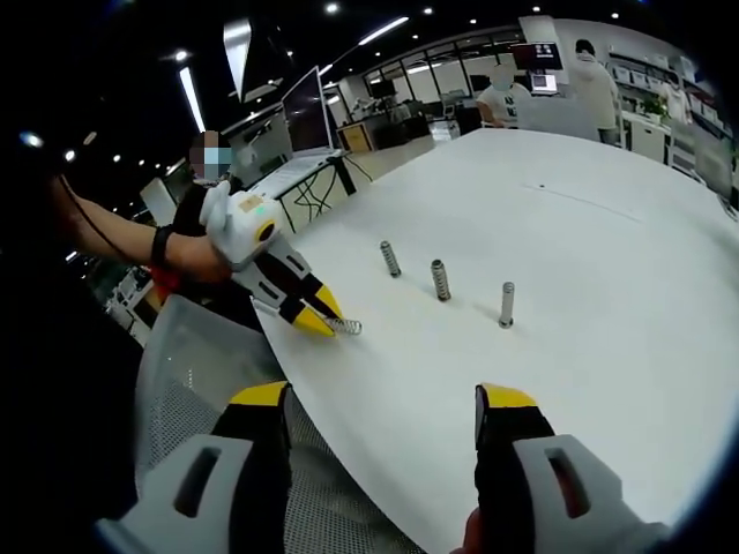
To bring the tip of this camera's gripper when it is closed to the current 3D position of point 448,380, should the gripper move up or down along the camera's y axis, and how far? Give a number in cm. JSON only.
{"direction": "down", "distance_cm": 3.5}

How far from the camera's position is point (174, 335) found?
22.4 cm

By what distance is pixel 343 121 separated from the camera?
15.965ft

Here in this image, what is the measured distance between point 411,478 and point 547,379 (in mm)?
155

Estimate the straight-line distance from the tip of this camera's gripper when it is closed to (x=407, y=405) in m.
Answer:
0.111

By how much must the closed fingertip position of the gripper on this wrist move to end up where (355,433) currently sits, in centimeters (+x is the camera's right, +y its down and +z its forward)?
(-2.8, 8.9, 8.4)

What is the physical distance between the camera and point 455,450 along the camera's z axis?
0.168 metres

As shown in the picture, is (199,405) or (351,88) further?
(351,88)

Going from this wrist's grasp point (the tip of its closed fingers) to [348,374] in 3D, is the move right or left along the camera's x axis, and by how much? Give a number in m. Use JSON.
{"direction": "left", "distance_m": 0.040}

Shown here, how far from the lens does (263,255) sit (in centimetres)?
25.9

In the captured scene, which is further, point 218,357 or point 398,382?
point 218,357

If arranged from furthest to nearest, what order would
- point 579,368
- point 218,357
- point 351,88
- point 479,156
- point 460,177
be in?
point 351,88 > point 479,156 > point 460,177 > point 218,357 > point 579,368

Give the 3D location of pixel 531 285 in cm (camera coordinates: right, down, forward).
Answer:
(19.0, 0.4, 26.3)

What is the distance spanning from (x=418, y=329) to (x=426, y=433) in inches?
4.82

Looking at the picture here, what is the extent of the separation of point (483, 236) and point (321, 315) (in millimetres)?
275

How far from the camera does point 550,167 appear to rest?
46.9cm

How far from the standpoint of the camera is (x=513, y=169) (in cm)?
51.5

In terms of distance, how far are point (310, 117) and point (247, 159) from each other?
565.2 cm

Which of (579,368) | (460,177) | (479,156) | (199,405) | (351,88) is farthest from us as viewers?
(351,88)

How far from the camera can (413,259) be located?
378 millimetres

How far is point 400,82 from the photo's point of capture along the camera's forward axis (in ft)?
14.136

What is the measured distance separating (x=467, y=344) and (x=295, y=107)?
0.763 m

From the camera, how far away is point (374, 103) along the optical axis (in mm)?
4287

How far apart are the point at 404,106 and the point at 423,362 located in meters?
5.636

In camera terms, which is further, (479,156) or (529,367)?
(479,156)

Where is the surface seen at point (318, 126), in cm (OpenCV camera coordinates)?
(-15.6, -40.1, 52.2)

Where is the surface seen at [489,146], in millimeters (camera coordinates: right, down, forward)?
(390, -485, 707)
